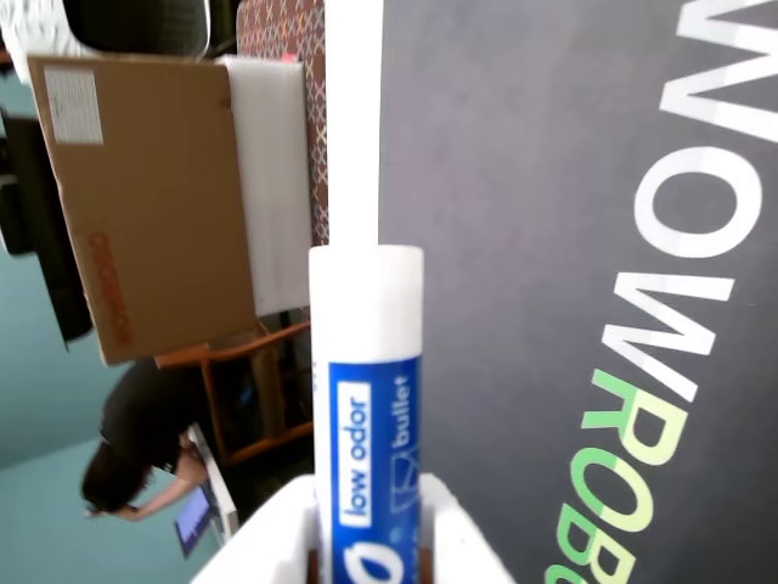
The object referred to as the cardboard box is roughly 37.7 cm long.
Measured from the camera, the blue marker is 8.1 cm away.
